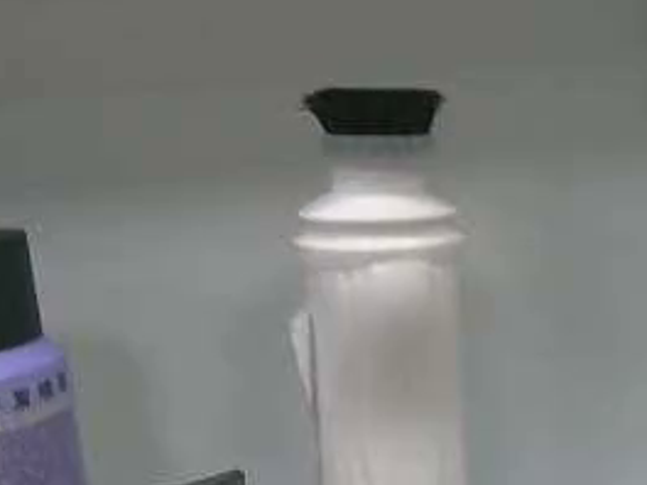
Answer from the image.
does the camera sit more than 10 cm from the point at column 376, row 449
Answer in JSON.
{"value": true}

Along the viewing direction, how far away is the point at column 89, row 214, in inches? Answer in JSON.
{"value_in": 11.6}

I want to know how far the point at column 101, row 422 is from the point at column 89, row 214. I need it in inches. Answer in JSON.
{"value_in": 2.5}

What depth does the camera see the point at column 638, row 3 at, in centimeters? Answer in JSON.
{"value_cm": 28.5}

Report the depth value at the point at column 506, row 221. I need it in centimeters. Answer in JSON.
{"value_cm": 29.6}

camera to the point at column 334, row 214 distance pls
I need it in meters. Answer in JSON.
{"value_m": 0.214}

